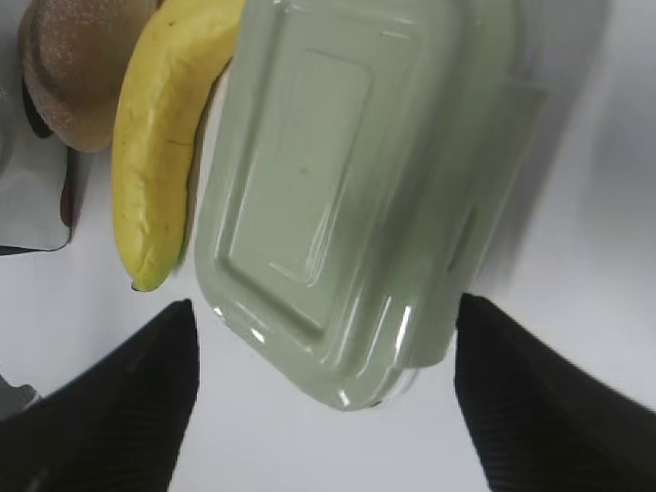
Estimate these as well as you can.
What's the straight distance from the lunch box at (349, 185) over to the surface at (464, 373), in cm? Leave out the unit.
6.2

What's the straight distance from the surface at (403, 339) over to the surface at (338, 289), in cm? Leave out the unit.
2.4

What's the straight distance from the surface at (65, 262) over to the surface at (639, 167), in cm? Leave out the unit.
42.2

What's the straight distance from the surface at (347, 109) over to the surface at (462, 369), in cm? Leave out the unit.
7.8

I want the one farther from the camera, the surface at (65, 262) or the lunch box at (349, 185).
surface at (65, 262)

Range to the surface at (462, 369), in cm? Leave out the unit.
11.5

